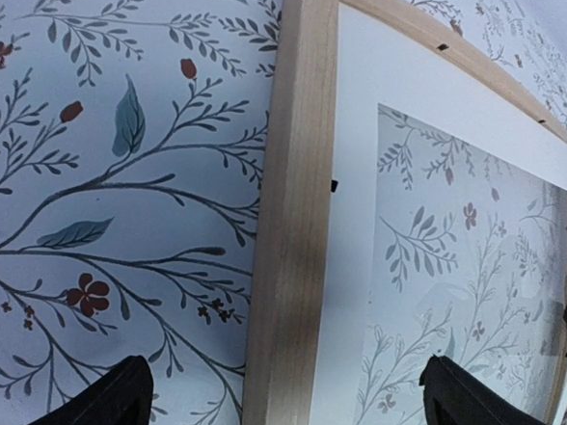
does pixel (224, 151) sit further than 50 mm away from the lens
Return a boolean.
true
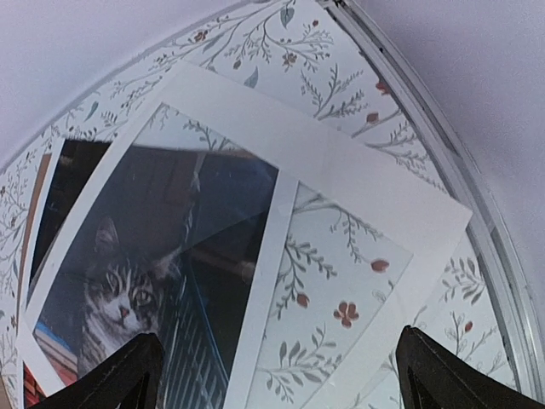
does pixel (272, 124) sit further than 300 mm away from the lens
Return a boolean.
false
